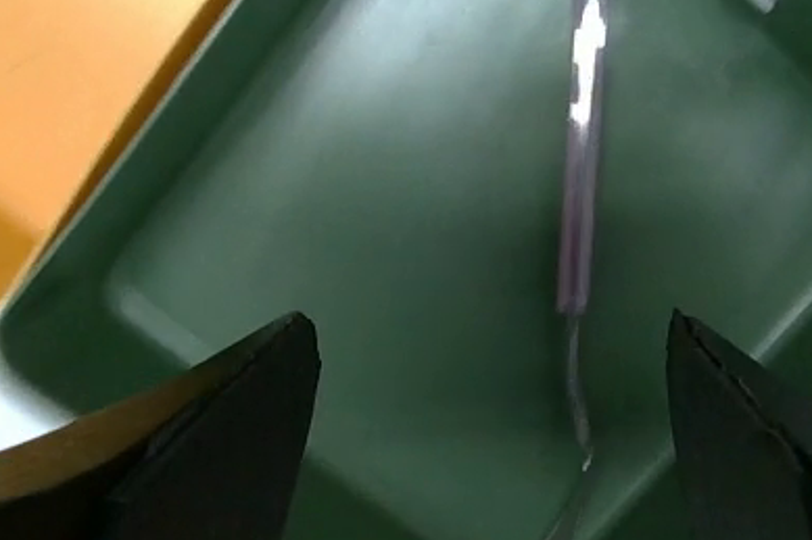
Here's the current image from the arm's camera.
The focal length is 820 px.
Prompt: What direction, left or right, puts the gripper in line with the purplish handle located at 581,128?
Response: right

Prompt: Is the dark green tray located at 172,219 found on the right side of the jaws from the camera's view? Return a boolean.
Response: False

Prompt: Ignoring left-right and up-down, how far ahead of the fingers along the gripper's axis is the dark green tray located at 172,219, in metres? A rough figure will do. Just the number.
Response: 0.08

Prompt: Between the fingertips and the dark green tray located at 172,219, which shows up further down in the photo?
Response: The fingertips

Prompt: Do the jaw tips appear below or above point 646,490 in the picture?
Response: Above

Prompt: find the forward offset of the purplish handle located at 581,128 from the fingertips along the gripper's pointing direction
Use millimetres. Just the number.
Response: 98

